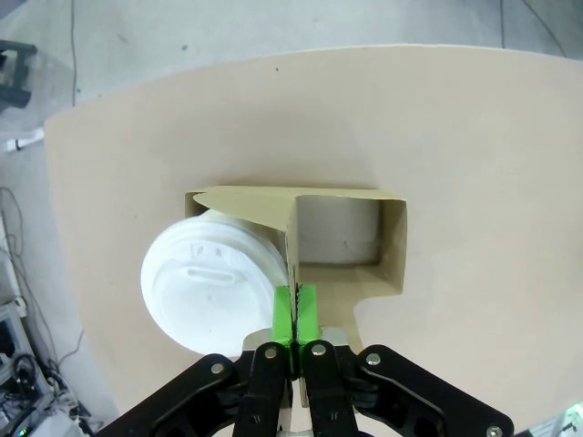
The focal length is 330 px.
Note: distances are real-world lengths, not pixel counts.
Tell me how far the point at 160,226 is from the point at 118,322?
150 millimetres

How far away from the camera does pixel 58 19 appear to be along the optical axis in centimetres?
113.1

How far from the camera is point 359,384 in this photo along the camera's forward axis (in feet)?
0.333

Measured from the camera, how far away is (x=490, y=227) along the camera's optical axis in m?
0.344

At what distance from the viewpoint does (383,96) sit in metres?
0.324

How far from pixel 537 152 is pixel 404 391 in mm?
387

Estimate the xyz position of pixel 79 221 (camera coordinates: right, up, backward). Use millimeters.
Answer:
(-265, 2, -356)

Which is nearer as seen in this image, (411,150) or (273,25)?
(411,150)

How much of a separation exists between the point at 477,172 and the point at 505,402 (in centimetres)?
36.7

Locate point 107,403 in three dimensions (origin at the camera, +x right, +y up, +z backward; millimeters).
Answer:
(-966, -952, -1368)

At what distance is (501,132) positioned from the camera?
1.066ft

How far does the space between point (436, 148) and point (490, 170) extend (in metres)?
0.075

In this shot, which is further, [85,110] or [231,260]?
[85,110]

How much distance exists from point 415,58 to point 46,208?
1.549 metres

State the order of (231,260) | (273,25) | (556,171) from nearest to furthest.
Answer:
1. (231,260)
2. (556,171)
3. (273,25)

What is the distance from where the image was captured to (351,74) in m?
0.321

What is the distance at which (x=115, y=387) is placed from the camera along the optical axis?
1.302 ft

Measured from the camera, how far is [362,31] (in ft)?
3.531

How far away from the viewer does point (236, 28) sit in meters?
1.110

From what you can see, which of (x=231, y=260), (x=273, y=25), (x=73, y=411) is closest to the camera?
(x=231, y=260)

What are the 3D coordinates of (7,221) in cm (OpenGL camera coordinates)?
(-144.0, 0.8, -123.3)

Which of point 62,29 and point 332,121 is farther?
point 62,29

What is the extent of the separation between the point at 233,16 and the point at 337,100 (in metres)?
1.069
